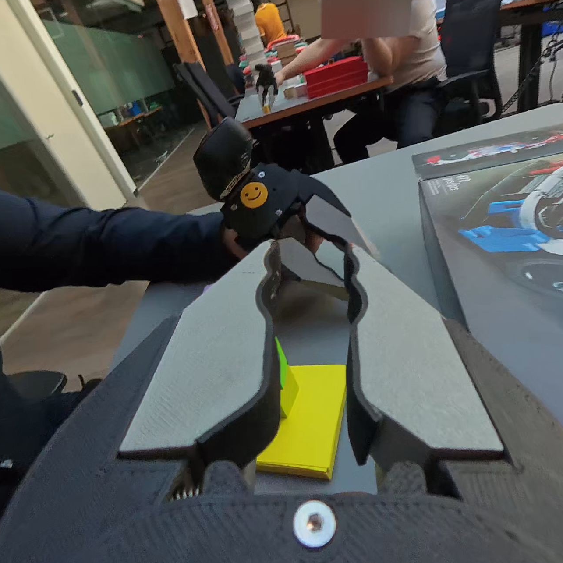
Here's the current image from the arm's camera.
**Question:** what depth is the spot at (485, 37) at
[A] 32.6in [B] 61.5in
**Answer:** B

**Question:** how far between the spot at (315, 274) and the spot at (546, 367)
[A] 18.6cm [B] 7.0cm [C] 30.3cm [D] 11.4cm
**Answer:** A

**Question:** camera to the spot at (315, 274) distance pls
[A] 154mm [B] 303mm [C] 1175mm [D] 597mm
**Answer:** B

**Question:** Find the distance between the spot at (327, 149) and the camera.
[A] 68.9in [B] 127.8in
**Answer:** A

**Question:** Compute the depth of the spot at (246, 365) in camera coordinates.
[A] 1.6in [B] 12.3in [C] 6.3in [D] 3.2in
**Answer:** D

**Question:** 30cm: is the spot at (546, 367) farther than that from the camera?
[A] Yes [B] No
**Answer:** B

